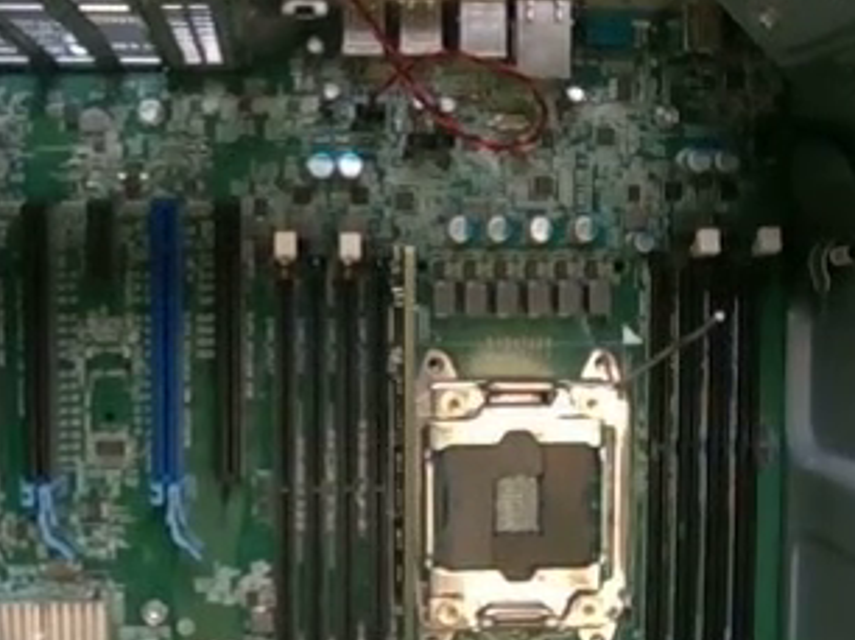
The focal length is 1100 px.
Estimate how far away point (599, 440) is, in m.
0.37
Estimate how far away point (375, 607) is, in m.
0.37
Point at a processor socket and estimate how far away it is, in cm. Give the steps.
Pixel: (526, 456)
Edges: (522, 381), (522, 630)
Apparent span = 630 − 381 = 249 px
True span ≈ 8.4 cm
Distance from the camera = focal length × true span / apparent span = 1100 × 8.4 / 249 = 37.1 cm
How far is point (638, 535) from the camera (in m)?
0.37
